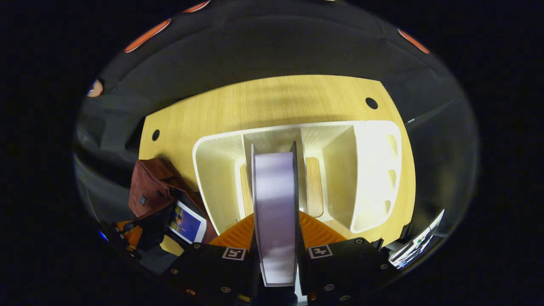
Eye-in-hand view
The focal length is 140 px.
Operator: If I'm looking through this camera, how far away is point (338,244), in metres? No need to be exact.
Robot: Point (338,244) has a depth from the camera of 0.06 metres.
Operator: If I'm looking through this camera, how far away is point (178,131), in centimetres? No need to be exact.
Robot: In this image, the depth of point (178,131) is roughly 40 centimetres.
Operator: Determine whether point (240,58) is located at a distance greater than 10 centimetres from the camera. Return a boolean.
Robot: True
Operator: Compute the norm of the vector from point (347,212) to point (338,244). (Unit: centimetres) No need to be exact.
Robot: From point (347,212) to point (338,244) it is 16 centimetres.
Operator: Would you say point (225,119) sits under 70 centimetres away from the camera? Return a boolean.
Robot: True
